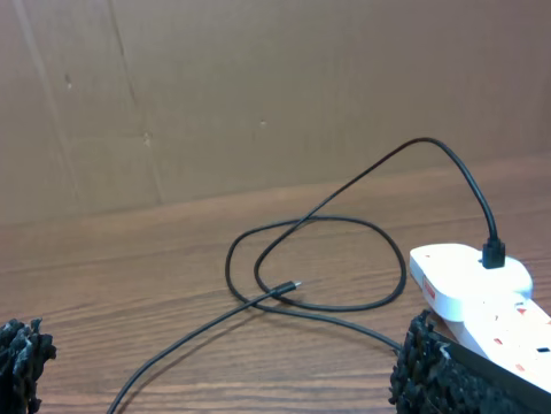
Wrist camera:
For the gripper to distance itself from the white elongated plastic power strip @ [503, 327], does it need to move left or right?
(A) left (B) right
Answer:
A
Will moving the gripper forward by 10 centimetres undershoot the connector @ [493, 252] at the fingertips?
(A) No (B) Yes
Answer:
B
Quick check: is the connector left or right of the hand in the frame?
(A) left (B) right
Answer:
B
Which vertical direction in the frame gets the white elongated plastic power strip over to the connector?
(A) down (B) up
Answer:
B
